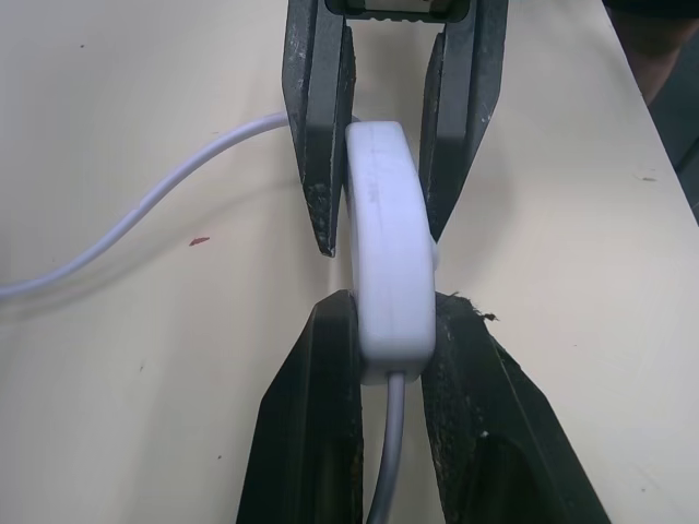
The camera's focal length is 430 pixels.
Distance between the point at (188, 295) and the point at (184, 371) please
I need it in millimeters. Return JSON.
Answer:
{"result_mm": 25}
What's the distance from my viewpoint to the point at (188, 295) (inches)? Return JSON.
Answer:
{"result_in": 5.3}
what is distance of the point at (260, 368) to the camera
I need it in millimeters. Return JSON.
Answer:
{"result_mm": 121}
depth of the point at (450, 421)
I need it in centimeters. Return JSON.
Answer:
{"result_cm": 7.0}
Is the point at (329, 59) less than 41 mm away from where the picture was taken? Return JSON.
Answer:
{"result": false}
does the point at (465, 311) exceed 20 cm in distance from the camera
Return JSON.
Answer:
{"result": false}
